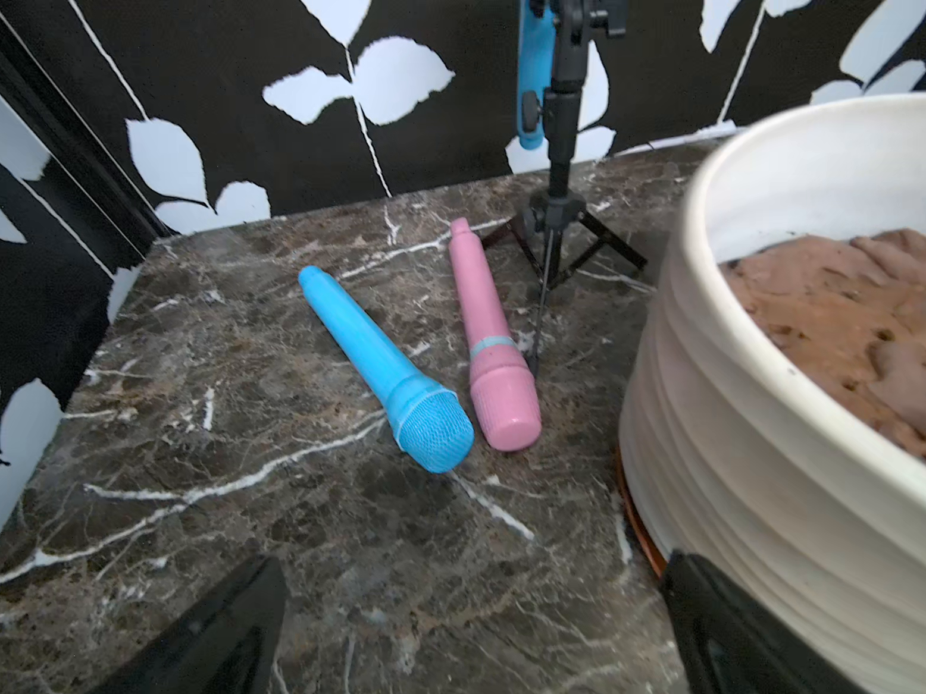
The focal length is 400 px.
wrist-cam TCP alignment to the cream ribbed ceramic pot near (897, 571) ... 0.101 m right / 0.000 m up.
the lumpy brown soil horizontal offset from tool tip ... 0.186 m right.
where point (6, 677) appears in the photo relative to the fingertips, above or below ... Below.
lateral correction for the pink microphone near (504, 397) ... Right.
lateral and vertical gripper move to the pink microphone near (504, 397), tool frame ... 0.020 m right / 0.054 m down.
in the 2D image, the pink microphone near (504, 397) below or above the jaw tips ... Above.
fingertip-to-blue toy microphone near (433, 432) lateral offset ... 0.025 m left.
